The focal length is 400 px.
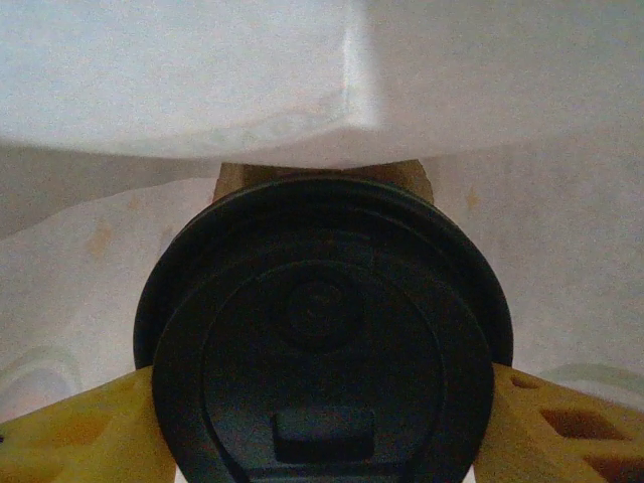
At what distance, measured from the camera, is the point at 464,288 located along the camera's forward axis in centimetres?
8.3

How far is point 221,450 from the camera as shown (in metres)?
0.078

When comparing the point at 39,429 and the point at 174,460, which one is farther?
the point at 174,460

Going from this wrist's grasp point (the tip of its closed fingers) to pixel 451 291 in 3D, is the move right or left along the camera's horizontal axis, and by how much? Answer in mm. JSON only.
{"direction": "right", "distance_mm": 23}

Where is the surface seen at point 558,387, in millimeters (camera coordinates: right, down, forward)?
(48, 29, 78)

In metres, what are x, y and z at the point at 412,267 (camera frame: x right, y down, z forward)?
(0.017, 0.004, 0.071)

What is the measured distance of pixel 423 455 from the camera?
0.258 feet

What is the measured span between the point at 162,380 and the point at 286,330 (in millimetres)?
26

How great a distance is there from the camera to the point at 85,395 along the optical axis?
0.077 m

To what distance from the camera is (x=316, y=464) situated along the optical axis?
0.080 m

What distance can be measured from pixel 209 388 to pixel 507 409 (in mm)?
56

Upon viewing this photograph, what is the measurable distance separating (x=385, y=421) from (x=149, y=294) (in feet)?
0.182

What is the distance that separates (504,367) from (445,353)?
2.3 centimetres

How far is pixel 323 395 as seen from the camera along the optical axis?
77 mm

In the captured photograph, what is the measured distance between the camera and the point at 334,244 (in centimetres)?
7.0

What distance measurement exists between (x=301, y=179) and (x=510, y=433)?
2.45 inches

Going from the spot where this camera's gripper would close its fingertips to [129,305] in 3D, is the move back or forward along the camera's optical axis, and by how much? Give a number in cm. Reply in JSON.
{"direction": "forward", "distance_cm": 15.9}

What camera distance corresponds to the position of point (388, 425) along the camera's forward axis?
7.8 cm

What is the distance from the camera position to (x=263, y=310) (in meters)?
0.074

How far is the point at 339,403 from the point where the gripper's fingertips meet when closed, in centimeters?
1.7

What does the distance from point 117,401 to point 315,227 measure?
0.050 m

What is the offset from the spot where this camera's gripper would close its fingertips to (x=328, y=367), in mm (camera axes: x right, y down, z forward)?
(1, -11, -17)

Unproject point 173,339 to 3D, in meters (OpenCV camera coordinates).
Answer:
(-0.027, 0.018, 0.074)

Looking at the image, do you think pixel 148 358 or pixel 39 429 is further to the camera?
pixel 148 358
